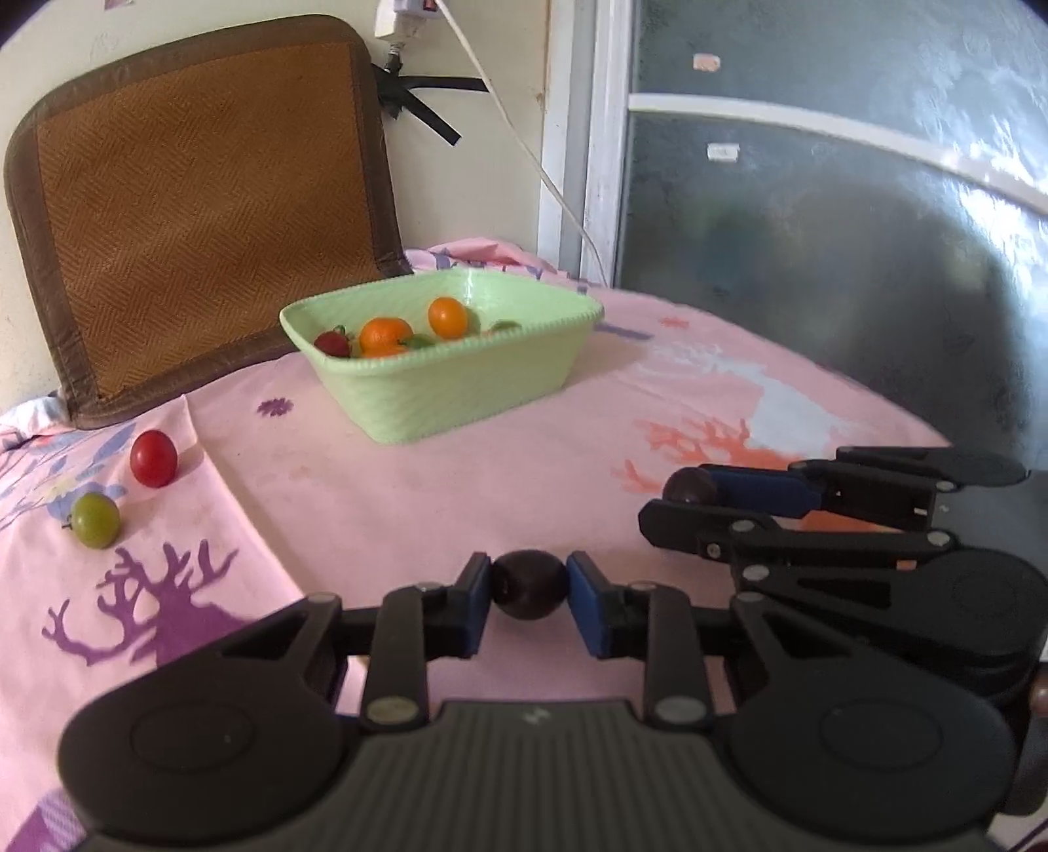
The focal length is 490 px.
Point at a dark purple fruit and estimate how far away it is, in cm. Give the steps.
Pixel: (529, 580)
Edge pixels: (529, 550), (529, 620)
Size in the image = 620 - 550 = 70 px
True size ≈ 2.1 cm
Depth = focal length * true size / size in the image = 490 * 2.1 / 70 = 14.7 cm
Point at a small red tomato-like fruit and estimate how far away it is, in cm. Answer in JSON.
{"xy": [154, 457], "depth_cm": 19.6}
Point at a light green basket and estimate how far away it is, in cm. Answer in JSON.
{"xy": [416, 394], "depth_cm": 22.7}
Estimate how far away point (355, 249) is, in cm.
45.6
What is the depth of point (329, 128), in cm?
37.1
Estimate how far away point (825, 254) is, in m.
0.430
